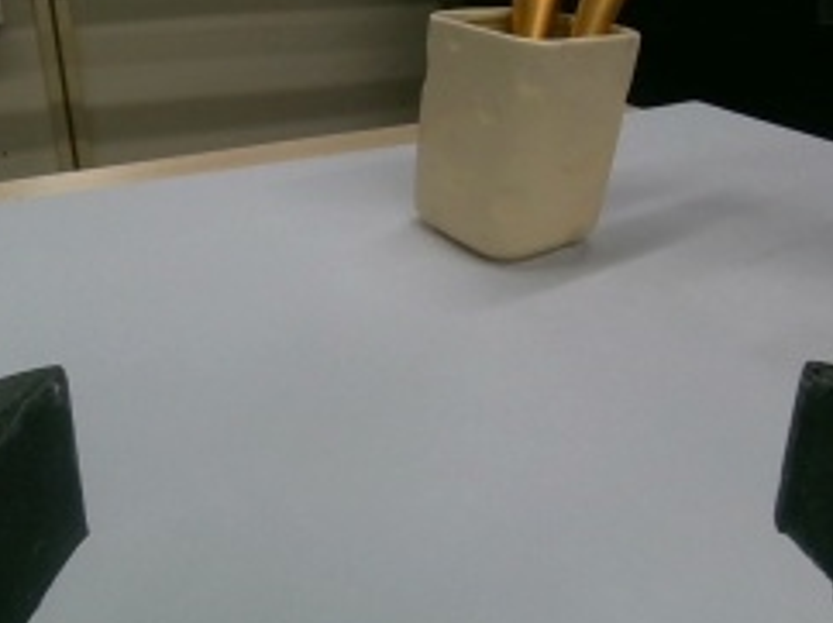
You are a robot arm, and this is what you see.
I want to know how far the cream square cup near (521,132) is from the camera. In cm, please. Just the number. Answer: 34.1
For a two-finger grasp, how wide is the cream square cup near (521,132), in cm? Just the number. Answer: 9.8
